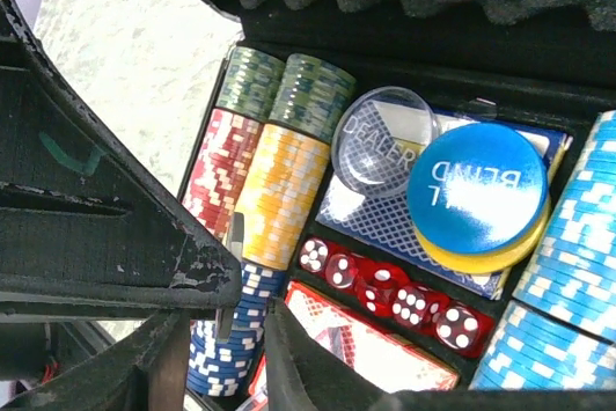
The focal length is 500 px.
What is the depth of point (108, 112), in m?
0.460
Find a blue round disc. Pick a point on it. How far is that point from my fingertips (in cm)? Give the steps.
Where the fingertips would meet: pixel (226, 307), depth ≈ 14.9 cm
Blue round disc: pixel (476, 193), depth ≈ 18.6 cm
Forward = object depth - fingertip depth = 18.6 - 14.9 = 3.7 cm
Right of the fingertips ≈ 9.1 cm
Down from the fingertips ≈ -3.7 cm
Total distance = √(forward² + right² + down²) = √(3.7² + 9.1² + (-3.7)²) = 10.5 cm
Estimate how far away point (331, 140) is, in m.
0.246
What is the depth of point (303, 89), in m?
0.242
